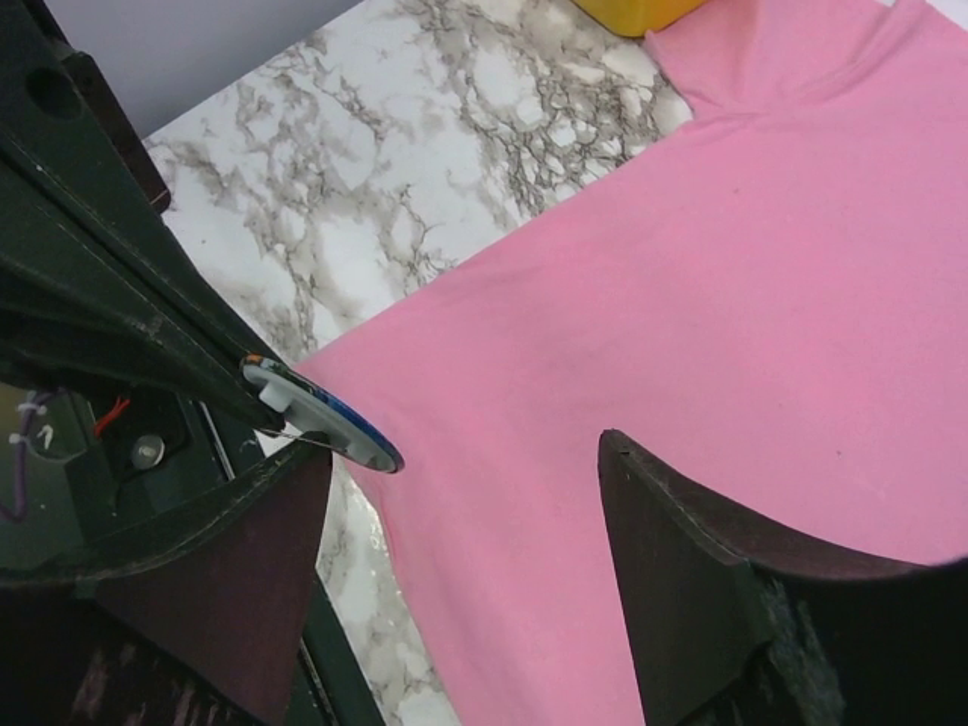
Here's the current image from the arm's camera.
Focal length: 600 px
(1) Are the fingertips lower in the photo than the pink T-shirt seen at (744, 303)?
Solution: yes
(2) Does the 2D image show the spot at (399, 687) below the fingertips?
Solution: yes
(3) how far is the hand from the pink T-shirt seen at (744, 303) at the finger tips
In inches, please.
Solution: 14.1
